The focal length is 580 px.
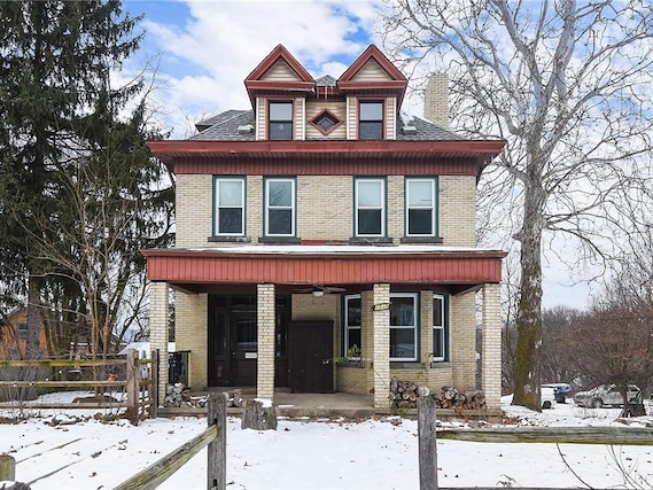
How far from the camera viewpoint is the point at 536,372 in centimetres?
1919

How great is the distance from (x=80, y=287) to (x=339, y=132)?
10893 mm

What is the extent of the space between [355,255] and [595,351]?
19866mm

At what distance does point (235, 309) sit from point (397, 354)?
16.9 ft

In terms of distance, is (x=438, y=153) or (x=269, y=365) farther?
(x=438, y=153)

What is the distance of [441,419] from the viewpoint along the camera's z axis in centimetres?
1378

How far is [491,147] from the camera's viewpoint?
16270mm

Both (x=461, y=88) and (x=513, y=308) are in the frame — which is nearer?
(x=461, y=88)

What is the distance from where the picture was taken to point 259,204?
1687 cm

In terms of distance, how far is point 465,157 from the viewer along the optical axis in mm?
16785

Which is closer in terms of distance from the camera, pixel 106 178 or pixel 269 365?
pixel 269 365

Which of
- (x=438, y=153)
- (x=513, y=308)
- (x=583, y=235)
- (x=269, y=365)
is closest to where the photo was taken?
(x=269, y=365)

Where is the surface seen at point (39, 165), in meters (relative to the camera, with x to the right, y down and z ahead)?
(-10.08, -2.78, 20.26)

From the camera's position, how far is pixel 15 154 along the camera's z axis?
20114 millimetres

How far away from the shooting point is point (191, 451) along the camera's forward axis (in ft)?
16.1

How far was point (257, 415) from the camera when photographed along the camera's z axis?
38.1ft

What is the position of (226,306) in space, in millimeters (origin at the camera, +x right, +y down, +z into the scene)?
(-3063, 1902, 17684)

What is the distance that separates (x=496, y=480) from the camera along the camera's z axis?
8.14 metres

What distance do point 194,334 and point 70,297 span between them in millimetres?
6461

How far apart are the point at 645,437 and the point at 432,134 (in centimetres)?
1413

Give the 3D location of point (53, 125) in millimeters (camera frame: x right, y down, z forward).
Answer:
(-9712, -4244, 20491)

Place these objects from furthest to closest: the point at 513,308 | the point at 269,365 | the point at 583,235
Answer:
the point at 513,308
the point at 583,235
the point at 269,365

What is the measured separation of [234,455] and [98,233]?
12.5m
